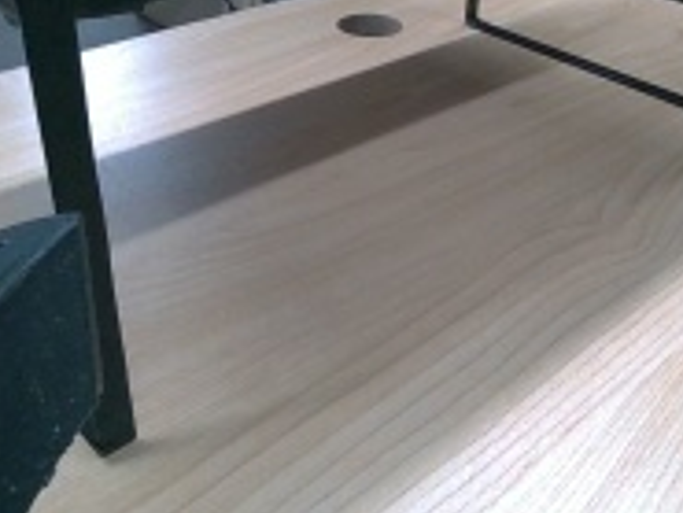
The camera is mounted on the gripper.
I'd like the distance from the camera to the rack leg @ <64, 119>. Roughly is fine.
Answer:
around 0.24 m
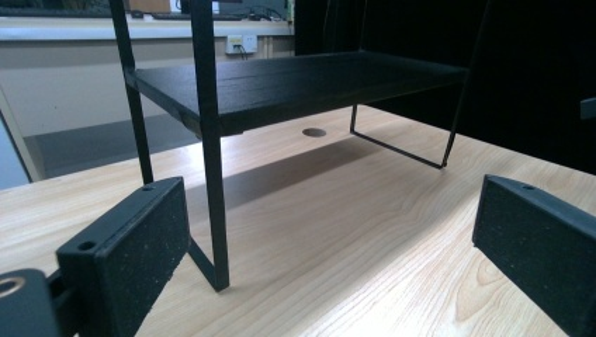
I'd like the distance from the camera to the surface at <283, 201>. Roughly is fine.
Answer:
around 0.45 m
